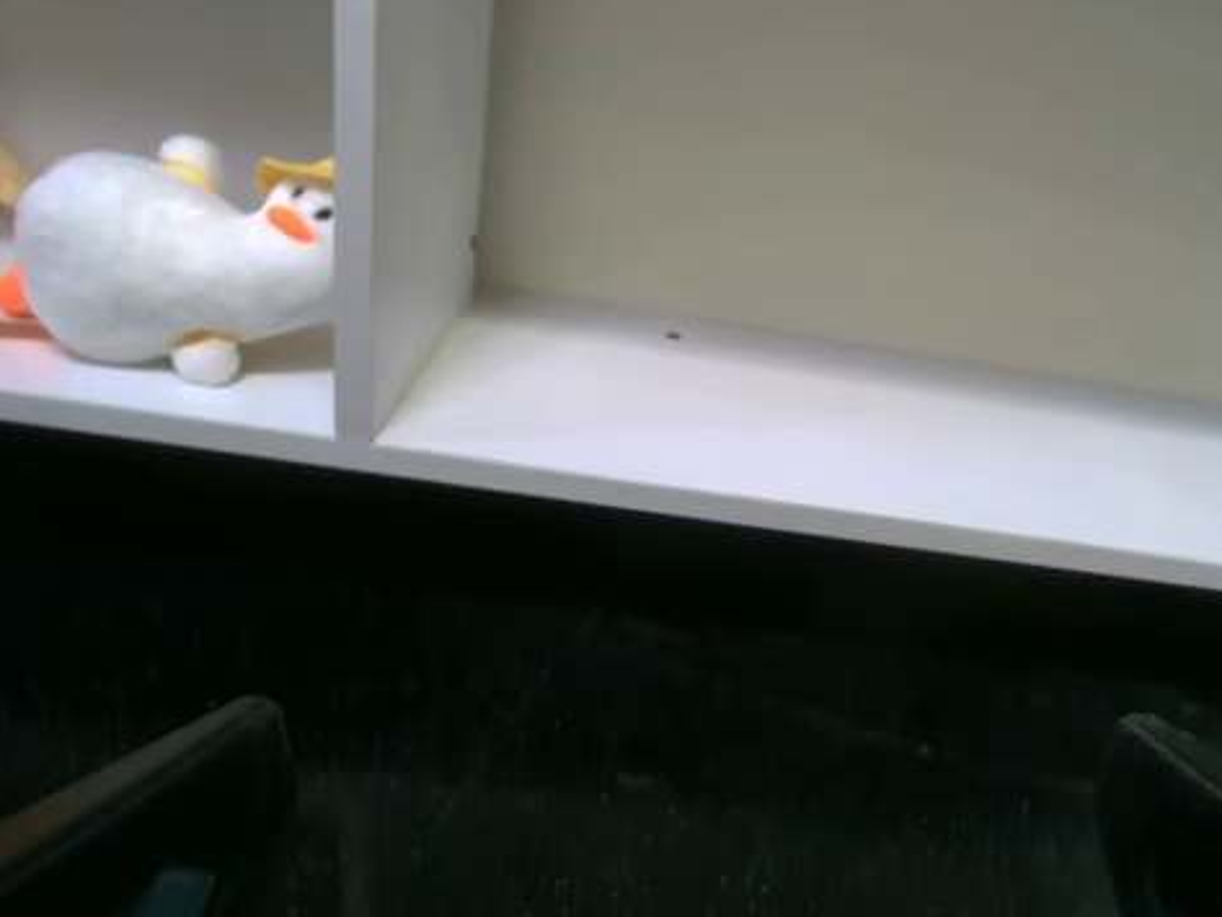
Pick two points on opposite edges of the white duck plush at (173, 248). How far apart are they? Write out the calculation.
True size: about 9.0 cm
Edges: (154, 360), (192, 139)
Size in the image = sqrt((192 - 154)^2 + (360 - 139)^2) = 224 px
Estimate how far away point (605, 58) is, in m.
0.43
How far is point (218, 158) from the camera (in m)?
0.34
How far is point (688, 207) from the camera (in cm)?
46.9
